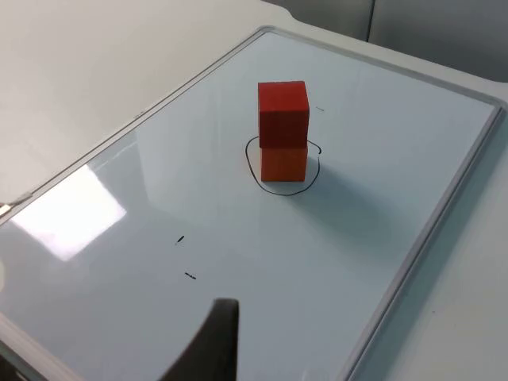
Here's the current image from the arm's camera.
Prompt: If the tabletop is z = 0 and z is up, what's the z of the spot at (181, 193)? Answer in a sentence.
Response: The spot at (181, 193) is 0 millimeters above the tabletop.

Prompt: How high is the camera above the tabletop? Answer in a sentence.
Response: The camera is 388 millimeters above the tabletop.

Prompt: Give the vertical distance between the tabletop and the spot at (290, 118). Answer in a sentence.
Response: Measured up from the tabletop, the spot at (290, 118) is at 97 millimeters.

